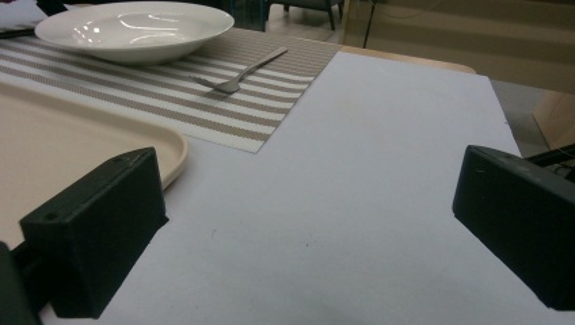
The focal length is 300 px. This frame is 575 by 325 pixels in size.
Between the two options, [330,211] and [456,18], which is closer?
[330,211]

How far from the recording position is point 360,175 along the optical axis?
0.202 m

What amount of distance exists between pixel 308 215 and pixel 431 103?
20.1 cm

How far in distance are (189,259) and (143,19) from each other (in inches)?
15.48

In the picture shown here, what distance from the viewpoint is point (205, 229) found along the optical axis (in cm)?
16.2

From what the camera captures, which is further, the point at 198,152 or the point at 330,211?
the point at 198,152

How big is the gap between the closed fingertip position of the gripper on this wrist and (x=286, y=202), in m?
0.071

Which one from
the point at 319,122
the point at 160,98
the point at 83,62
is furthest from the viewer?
the point at 83,62

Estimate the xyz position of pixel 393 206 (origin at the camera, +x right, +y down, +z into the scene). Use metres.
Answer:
(0.065, 0.027, 0.180)

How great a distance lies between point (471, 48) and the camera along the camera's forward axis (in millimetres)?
1295

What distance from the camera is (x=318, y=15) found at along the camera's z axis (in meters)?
3.664

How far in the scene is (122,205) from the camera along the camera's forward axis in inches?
2.58

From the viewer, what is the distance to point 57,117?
235 mm

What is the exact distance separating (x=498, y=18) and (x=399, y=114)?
4.349 ft

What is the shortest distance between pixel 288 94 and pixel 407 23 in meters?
1.280

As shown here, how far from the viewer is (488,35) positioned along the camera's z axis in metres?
1.248

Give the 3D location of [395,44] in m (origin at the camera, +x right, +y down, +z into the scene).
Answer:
(0.508, -0.555, 1.377)

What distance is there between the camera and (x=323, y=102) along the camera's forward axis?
0.286 m

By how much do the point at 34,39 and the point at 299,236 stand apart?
1.478 feet

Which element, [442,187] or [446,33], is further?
[446,33]

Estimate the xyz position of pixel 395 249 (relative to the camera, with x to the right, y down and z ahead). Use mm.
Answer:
(57, 46, 155)

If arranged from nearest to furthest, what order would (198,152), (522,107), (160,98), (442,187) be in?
(442,187), (198,152), (160,98), (522,107)

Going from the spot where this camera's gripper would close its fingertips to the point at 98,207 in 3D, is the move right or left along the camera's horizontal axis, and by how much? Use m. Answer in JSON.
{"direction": "left", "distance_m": 0.046}

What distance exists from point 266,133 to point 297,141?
2.6 cm

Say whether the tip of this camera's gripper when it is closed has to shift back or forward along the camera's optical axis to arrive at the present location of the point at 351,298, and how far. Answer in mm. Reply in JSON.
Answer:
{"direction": "forward", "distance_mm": 21}

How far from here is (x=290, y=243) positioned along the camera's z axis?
156mm

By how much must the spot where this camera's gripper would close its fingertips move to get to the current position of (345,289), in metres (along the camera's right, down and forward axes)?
(0.018, 0.053, 0.025)
